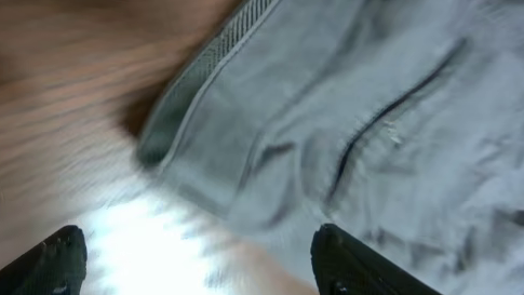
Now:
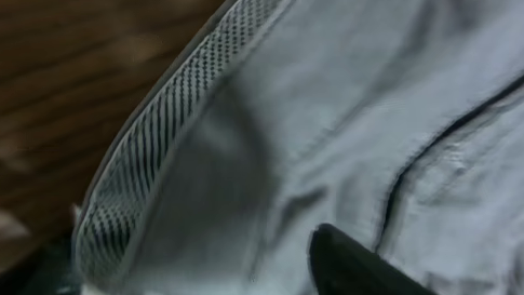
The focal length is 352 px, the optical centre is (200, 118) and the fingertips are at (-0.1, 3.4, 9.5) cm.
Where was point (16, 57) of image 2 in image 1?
[108, 44]
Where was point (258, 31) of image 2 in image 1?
[247, 37]
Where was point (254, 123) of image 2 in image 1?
[245, 96]
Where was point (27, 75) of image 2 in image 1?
[114, 54]
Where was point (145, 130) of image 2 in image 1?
[178, 92]
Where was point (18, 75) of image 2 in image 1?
[109, 54]
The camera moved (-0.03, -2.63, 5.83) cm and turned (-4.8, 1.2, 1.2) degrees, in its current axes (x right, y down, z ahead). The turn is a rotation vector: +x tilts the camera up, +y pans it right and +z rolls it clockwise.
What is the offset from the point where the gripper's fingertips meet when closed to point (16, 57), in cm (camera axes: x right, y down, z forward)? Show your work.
Match in image 1: (108, 44)
Lens distortion: small
With the camera's turn undone = (108, 44) rotated by (4.8, -1.2, -1.2) degrees = (96, 14)
Disparity in x = 96 - 16 = 80 px
Pixels from centre = 96 - 200 = -104 px
Depth = (focal length * move right - pixels from centre * move ahead) / disparity = (352 * (-0.03) - (-104) * 5.83) / 80 = (-10.56 - (-606.32)) / 80 = 595.76 / 80 = 7.4 cm
Right of the camera = (x - centre x) * depth / focal length = (16 - 200) * 7.4 / 352 = -3.9 cm
Down from the camera = (y - centre y) * depth / focal length = (57 - 118) * 7.4 / 352 = -1.3 cm
From the fingertips = (right, down, depth) - fingertips = (-3.9, -1.3, 7.4) - (-0.1, 3.4, 9.5) = (-3.8, -4.7, -2.1) cm
Between the fingers? no
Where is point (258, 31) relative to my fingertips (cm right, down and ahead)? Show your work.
Match in image 1: (247, 37)
Lens distortion: small
With the camera's turn undone = (247, 37) rotated by (4.8, -1.2, -1.2) degrees = (238, 5)
Disparity in y = 5 - 31 = -26 px
Pixels from centre = 5 - 118 = -113 px
Depth = (focal length * move down - pixels from centre * move ahead) / disparity = (352 * (-2.63) - (-113) * 5.83) / (-26) = (-925.76 - (-658.79)) / (-26) = -266.97 / (-26) = 10.3 cm
Right of the camera = (x - centre x) * depth / focal length = (258 - 200) * 10.3 / 352 = 1.7 cm
Down from the camera = (y - centre y) * depth / focal length = (31 - 118) * 10.3 / 352 = -2.5 cm
From the fingertips = (right, down, depth) - fingertips = (1.7, -2.5, 10.3) - (-0.1, 3.4, 9.5) = (1.8, -5.9, 0.8) cm
Between the fingers? no
